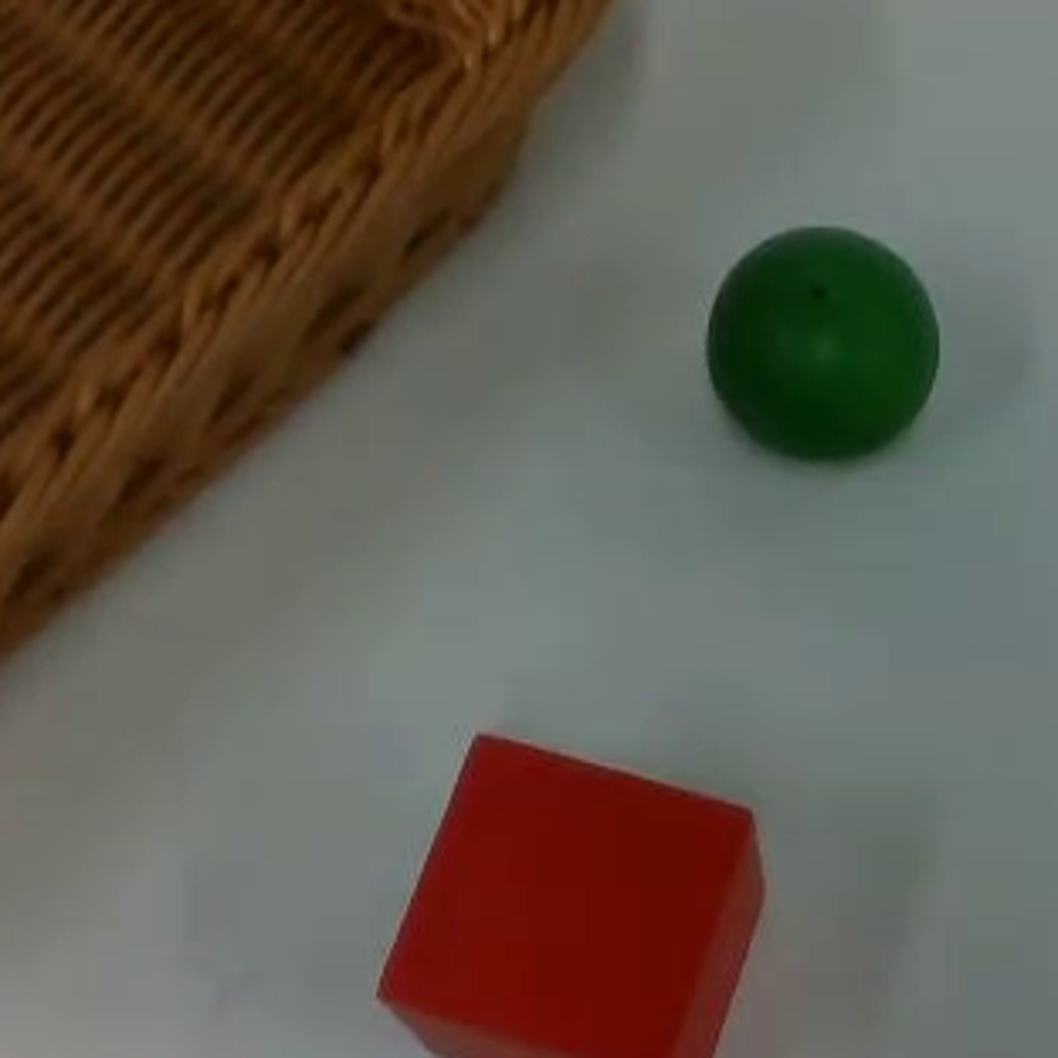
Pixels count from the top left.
1. Vertically in the frame, which direction is the green ball from the red cube at (x=574, y=941): down or up?
up
2. To reach the basket at (x=62, y=222), does the green ball need to go left or right, judging by the image?
left
3. In relation to the green ball, is the red cube at (x=574, y=941) right or left in the image?
left
4. I'm curious, is the green ball wider than 3 inches? (Y/N)
N.
5. Which way does the red cube at (x=574, y=941) have to go in the picture to reach the basket at (x=62, y=222)? Up or down?
up
